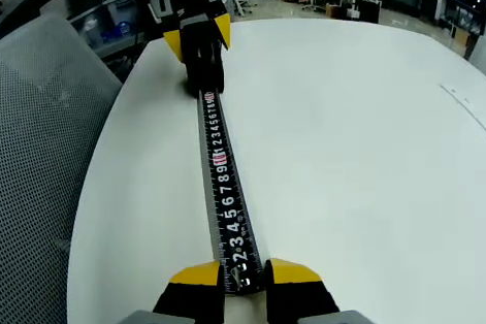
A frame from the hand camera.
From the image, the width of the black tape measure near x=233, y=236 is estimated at 2.8 centimetres.
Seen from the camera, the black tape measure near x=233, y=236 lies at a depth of 13.0 centimetres.
